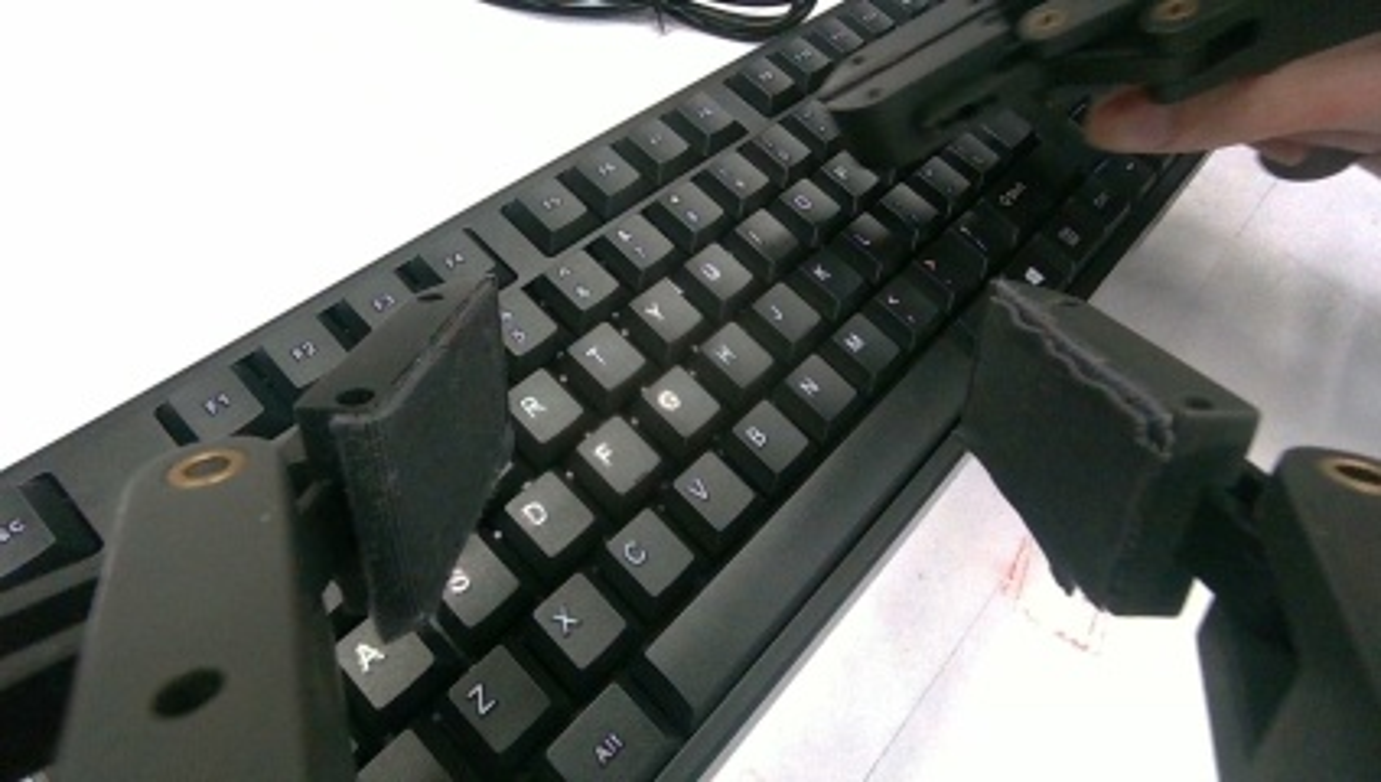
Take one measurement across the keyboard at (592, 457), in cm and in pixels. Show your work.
Real span ≈ 13.0 cm
Endpoints: (457, 217), (743, 726)
Span in pixels = √((743 − 457)² + (726 − 217)²) = 584 px
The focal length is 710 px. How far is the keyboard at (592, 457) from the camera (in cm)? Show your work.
Depth = focal length × real span ÷ span in pixels = 710 × 13.0 ÷ 584 = 15.8 cm
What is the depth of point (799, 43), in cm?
22.5
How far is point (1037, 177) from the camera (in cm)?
21.8
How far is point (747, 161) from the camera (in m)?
0.195
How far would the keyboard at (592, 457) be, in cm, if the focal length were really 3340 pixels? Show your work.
Depth = focal length × real span ÷ span in pixels = 3340 × 13.0 ÷ 584 = 74.3 cm
